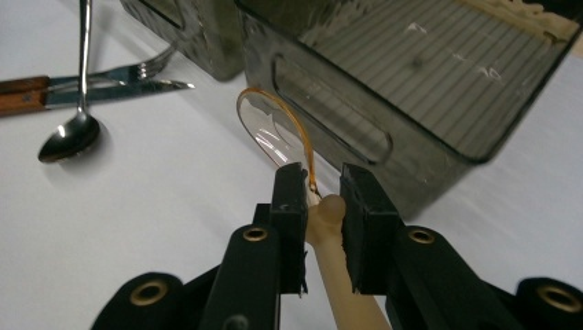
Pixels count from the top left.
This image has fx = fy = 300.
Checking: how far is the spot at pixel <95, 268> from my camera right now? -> 166 mm
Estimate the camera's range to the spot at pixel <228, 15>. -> 198 mm
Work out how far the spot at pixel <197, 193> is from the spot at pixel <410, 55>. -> 211 mm
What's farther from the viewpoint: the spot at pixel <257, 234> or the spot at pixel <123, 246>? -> the spot at pixel <123, 246>
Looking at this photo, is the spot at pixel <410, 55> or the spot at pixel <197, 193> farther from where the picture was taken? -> the spot at pixel <410, 55>
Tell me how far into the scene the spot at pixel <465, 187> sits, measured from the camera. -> 196 mm
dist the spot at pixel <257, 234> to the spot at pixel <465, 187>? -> 176 mm
